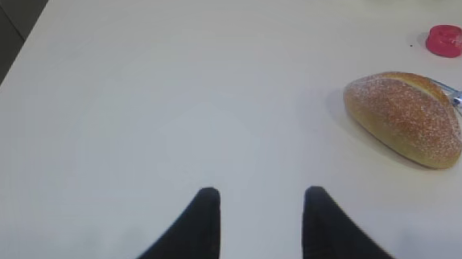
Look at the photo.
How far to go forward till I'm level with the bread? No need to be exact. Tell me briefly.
Along the gripper's pointing direction, the bread lies ahead of the fingertips by 9in.
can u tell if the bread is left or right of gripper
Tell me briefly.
To reach the bread, the hand has to go right.
